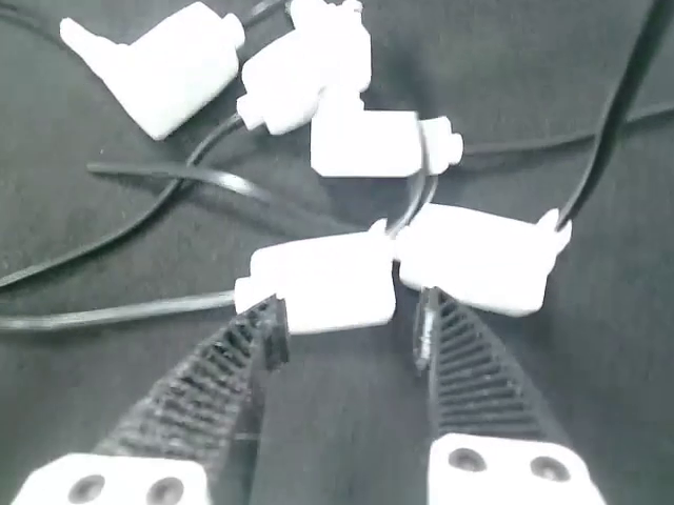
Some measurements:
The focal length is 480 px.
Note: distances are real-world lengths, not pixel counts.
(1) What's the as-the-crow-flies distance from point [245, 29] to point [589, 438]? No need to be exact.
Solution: 212 mm.
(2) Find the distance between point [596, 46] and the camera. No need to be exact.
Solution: 204 mm.
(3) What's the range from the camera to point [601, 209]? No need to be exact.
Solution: 188 mm.
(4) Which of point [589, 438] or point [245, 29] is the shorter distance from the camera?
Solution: Point [589, 438].
